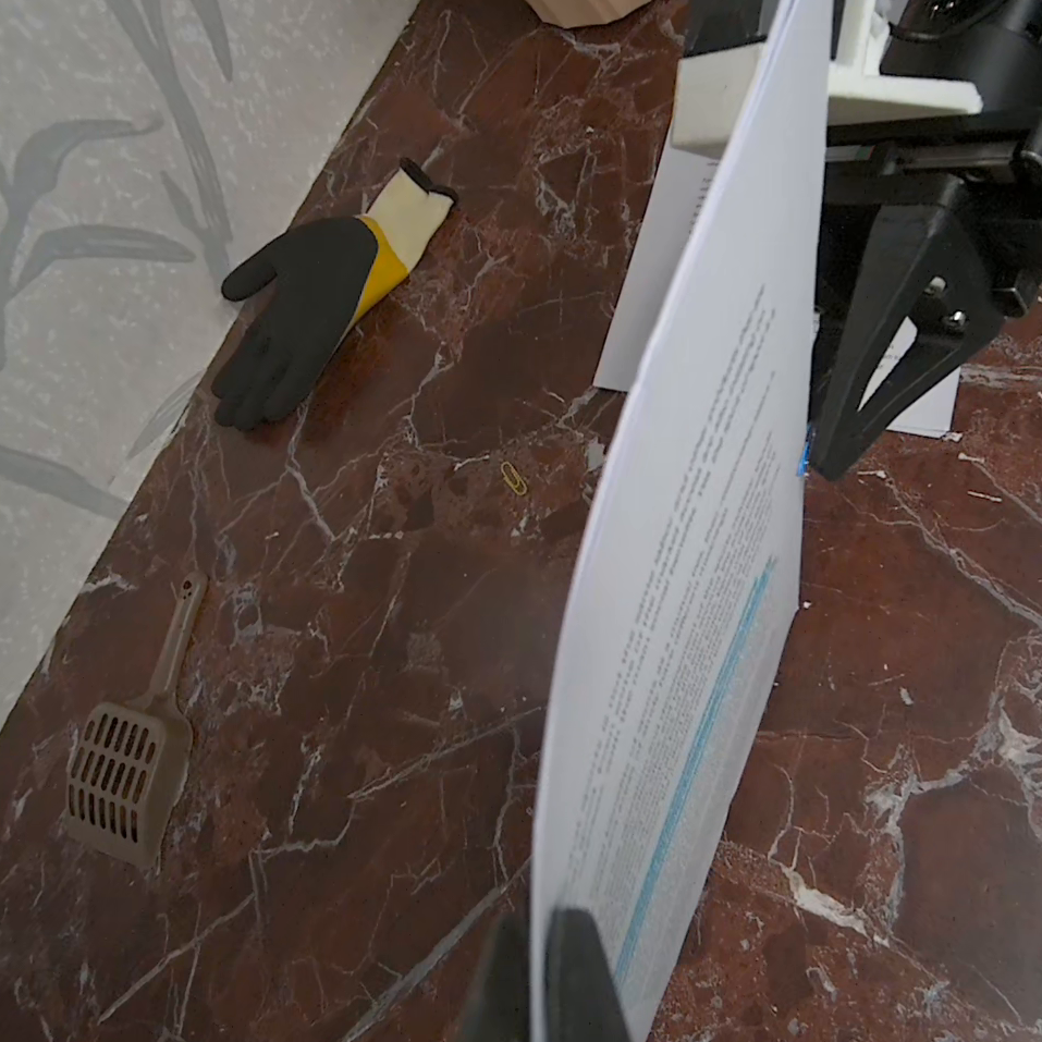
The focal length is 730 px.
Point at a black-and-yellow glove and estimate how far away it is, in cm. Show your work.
Location: (335, 262)
Opposite edges: (216, 397), (410, 162)
Size in the image = √((410 - 216)² + (397 - 162)²) = 305 px
True size ≈ 23.8 cm
Depth = focal length · true size / size in the image = 730 · 23.8 / 305 = 57.0 cm
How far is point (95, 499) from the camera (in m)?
0.623
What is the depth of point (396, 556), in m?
0.512
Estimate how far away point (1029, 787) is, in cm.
34.7
